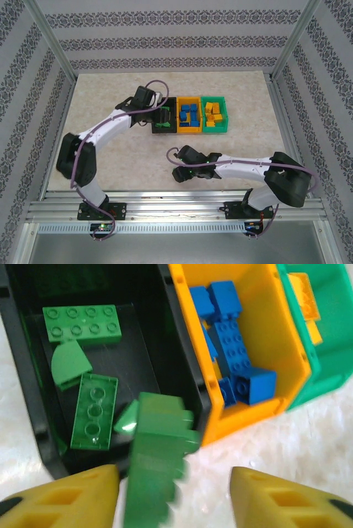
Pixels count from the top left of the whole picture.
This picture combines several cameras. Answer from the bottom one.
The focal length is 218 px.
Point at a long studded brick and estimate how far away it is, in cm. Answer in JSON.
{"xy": [82, 324], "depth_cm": 19.6}
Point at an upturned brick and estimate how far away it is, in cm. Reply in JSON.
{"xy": [93, 409], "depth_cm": 18.8}
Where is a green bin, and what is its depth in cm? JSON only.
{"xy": [325, 369], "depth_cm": 31.0}
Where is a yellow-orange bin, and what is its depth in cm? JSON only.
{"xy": [265, 324], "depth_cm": 23.6}
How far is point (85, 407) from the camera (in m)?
0.19
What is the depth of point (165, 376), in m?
0.21
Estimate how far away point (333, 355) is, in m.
0.30
